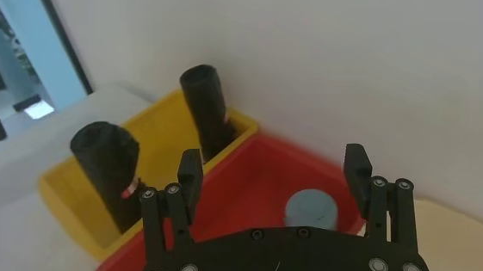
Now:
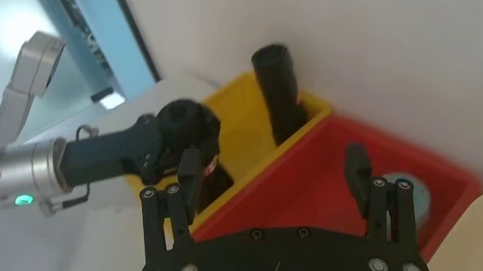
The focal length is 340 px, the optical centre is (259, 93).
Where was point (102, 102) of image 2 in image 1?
[26, 112]
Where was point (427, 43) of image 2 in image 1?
[337, 71]
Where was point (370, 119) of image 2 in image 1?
[293, 136]
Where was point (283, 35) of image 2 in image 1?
[210, 57]
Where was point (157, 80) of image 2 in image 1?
[88, 92]
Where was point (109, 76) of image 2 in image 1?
[36, 83]
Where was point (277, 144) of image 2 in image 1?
[206, 160]
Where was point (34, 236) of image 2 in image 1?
out of view
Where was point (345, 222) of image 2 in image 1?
hidden
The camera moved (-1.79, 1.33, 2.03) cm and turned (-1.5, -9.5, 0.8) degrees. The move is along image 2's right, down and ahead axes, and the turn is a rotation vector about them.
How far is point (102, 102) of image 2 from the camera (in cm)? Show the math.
Same point in image 1: (26, 112)
Lens distortion: small
Without the rotation = (26, 112) rotated by (1.5, 9.5, -0.8) degrees = (101, 104)
Parallax in y = 104 - 102 = 2 px, too small to triangulate
Estimated depth ~ 210.9 cm
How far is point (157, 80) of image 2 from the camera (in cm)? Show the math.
Same point in image 1: (88, 92)
Lens distortion: small
Without the rotation = (88, 92) rotated by (1.5, 9.5, -0.8) degrees = (154, 85)
Parallax in y = 85 - 80 = 5 px, too small to triangulate
Estimated depth ~ 95.0 cm
